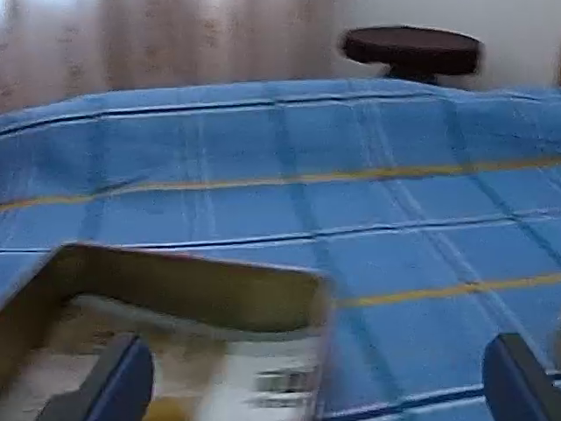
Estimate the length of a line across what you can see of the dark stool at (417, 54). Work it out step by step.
Real size ≈ 56.9 cm
Edge pixels: (341, 45), (479, 62)
Size in the image = √((479 - 341)² + (62 - 45)²) = 139 px
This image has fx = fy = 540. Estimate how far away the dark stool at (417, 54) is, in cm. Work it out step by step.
Depth = focal length × real size / size in the image = 540 × 56.9 / 139 = 221.1 cm
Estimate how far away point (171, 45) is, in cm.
146.1
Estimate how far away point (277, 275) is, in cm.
24.6
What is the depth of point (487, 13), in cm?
236.7
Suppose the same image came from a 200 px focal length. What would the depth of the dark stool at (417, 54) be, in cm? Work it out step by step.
Depth = focal length × real size / size in the image = 200 × 56.9 / 139 = 81.9 cm
